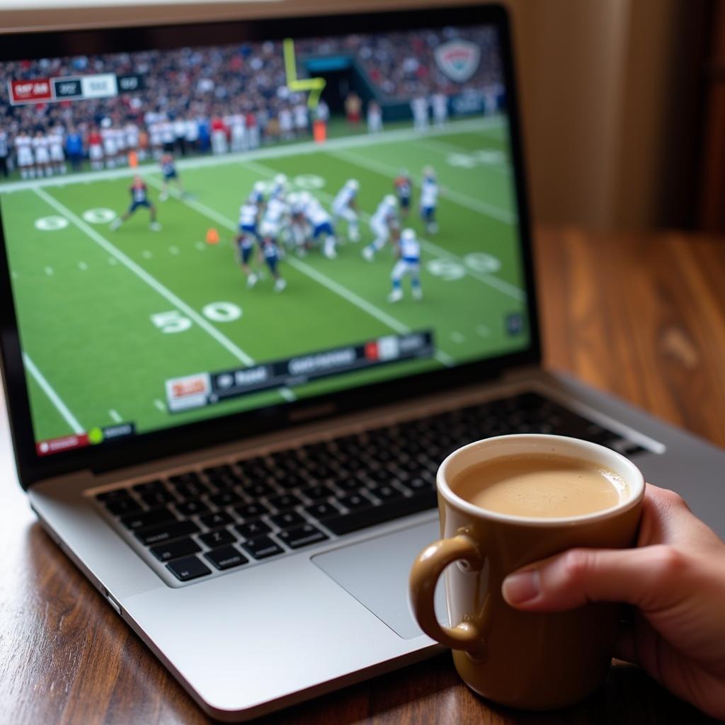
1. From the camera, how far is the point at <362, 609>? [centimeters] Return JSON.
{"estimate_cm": 63.8}
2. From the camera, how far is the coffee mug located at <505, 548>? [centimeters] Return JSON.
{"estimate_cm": 56.4}
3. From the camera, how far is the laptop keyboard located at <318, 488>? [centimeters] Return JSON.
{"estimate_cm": 73.5}
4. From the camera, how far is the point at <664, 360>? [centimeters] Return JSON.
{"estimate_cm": 94.7}
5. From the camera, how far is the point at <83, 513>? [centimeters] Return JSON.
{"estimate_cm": 71.4}
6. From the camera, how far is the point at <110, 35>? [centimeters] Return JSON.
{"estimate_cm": 74.2}
